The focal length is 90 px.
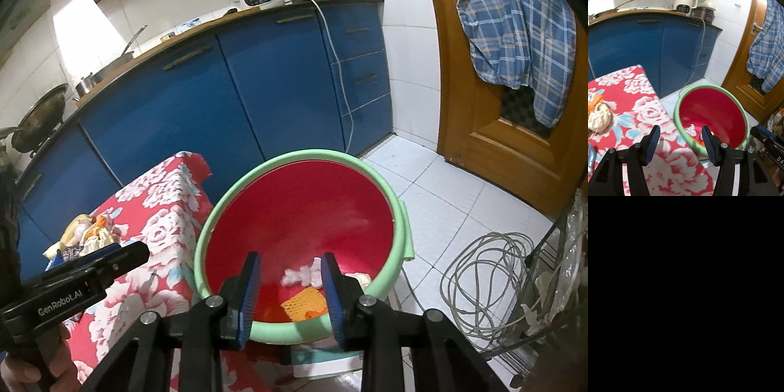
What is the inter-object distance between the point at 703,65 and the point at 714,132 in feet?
3.044

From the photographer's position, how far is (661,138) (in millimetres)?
160

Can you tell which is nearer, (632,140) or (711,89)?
(632,140)

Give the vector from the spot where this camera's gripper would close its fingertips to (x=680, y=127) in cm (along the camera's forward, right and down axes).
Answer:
(8.0, -0.7, 2.5)

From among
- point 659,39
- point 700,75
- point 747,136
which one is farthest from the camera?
point 700,75

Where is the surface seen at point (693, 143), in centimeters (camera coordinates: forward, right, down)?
(18.2, 1.8, 9.5)

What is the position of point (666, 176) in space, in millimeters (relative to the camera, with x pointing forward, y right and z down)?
(112, -31, 131)

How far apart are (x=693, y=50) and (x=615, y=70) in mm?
685

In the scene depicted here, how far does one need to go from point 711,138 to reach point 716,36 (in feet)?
3.917

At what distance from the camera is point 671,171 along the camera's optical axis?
12.0 centimetres

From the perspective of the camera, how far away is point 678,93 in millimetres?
1054

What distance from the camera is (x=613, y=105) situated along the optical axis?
0.607ft

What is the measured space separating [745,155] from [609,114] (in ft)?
0.759

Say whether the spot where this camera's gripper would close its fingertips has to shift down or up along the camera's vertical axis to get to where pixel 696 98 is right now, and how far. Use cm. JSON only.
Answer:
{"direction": "up", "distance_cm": 4.1}

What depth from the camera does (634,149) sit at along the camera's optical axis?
0.207ft

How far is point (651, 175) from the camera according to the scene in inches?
4.24

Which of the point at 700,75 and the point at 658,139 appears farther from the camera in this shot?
the point at 700,75

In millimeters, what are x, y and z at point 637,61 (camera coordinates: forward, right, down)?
(489, -297, -234)

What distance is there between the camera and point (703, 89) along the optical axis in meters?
0.335

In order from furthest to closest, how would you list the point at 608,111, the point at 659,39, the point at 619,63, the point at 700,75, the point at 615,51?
the point at 700,75 → the point at 659,39 → the point at 619,63 → the point at 615,51 → the point at 608,111

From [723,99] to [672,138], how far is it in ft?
0.855

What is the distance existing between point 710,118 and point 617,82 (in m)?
0.421

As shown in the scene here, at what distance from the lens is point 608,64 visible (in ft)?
1.134

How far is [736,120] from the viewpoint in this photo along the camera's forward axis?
309 millimetres

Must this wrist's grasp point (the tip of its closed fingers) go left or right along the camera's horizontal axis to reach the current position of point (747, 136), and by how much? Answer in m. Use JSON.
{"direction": "right", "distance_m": 0.185}

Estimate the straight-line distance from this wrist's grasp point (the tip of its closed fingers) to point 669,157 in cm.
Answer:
6.7

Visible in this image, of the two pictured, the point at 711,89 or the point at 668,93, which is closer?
the point at 711,89
